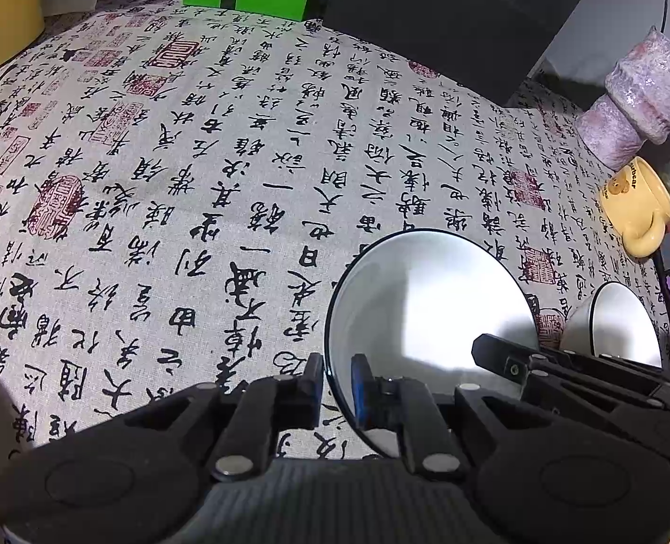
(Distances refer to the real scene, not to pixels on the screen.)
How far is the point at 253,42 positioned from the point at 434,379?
1.228 feet

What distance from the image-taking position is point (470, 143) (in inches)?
13.09

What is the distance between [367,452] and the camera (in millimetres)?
183

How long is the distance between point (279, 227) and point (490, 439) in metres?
0.193

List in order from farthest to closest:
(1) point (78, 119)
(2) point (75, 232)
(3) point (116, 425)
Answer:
(1) point (78, 119)
(2) point (75, 232)
(3) point (116, 425)

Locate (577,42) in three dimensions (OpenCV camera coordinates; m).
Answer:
(0.944, -0.902, 0.915)

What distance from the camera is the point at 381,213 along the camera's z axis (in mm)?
260

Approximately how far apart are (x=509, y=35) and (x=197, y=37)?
0.359 metres

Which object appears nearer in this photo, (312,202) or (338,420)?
(338,420)

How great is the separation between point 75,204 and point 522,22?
18.62 inches

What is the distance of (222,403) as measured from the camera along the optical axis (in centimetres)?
8.6

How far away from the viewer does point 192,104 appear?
0.266m

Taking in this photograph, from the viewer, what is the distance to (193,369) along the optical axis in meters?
0.181

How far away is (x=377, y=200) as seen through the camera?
265mm

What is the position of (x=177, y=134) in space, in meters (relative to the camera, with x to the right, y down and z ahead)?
(-0.126, -0.110, 0.249)

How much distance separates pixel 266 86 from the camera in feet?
0.973

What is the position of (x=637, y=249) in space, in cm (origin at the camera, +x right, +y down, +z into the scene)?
(36.4, -2.9, 31.1)

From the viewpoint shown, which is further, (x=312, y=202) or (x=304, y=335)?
(x=312, y=202)

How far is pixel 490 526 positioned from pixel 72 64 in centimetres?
47.2

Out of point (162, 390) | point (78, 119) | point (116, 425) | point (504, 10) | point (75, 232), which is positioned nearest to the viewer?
point (116, 425)

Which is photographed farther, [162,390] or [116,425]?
[162,390]

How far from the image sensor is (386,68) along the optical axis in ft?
1.189

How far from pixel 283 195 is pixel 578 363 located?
8.49 inches
